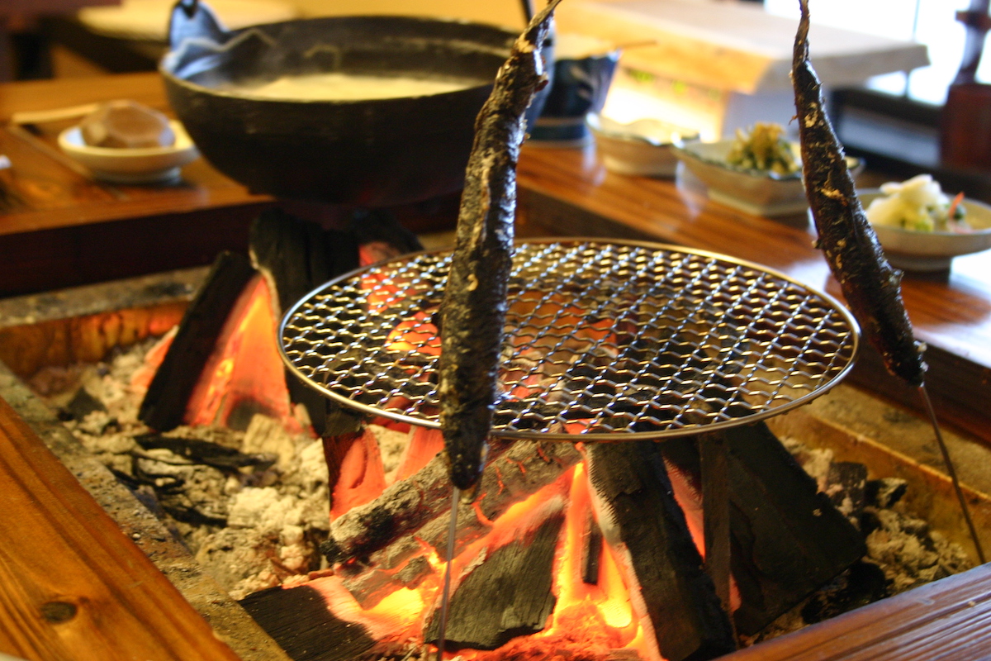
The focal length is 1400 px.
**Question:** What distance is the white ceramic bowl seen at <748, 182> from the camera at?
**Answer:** Around 104.8 centimeters

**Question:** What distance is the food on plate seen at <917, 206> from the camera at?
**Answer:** Around 94.1 centimeters

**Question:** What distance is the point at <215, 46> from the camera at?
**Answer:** Around 99.3 centimeters

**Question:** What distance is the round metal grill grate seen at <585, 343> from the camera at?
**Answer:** Around 83.9 centimeters

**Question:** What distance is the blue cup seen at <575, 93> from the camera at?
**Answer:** Around 125.6 centimeters

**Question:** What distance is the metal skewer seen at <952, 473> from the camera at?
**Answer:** Around 72.3 centimeters

